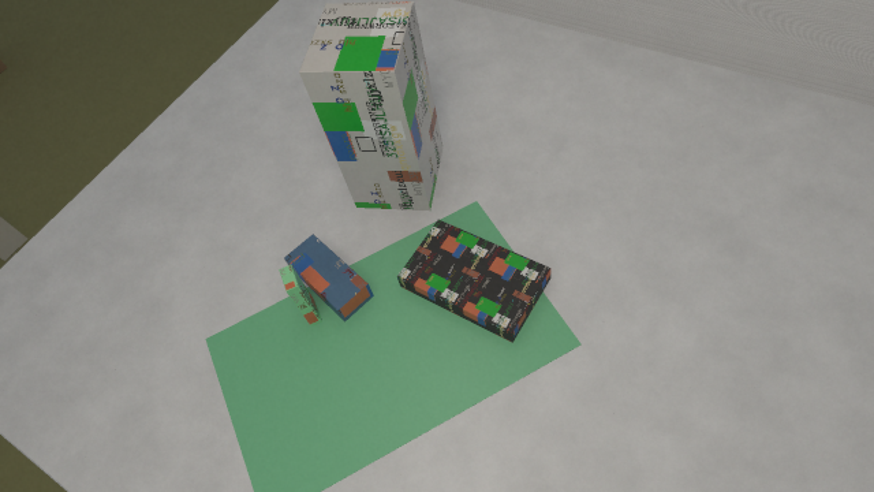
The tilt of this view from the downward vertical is 34°.
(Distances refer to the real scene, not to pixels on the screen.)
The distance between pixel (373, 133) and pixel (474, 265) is 20.9 cm.
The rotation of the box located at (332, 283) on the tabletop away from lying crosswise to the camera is 46°.
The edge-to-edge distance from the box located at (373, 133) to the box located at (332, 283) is 8.0 cm.
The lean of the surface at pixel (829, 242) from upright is 90°.
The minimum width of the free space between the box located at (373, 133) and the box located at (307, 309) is 15.8 cm.
